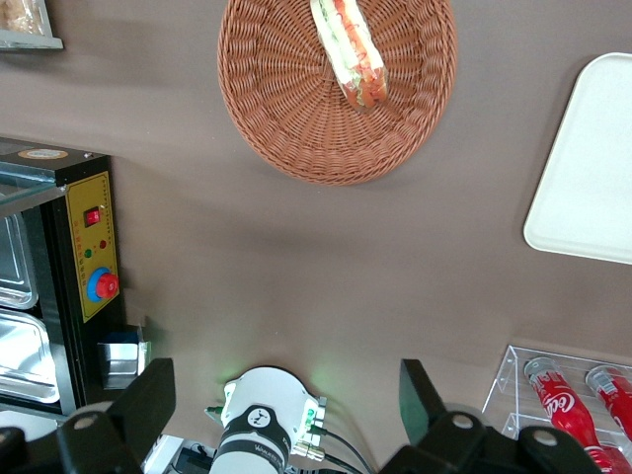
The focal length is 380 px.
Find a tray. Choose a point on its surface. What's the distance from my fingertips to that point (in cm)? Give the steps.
Where the fingertips would meet: pixel (290, 364), depth ≈ 16.3 cm
Tray: pixel (580, 214), depth ≈ 54.6 cm
Ahead = object depth − fingertip depth = 54.6 − 16.3 = 38.3 cm
Right of the fingertips ≈ 38.7 cm
Down from the fingertips ≈ -9.2 cm
Total distance = √(ahead² + right² + down²) = √(38.3² + 38.7² + (-9.2)²) = 55.2 cm
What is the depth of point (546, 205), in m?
0.547
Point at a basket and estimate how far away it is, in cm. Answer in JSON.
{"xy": [290, 111], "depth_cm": 53.5}
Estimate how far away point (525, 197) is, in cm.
54.7
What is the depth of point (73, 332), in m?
0.597
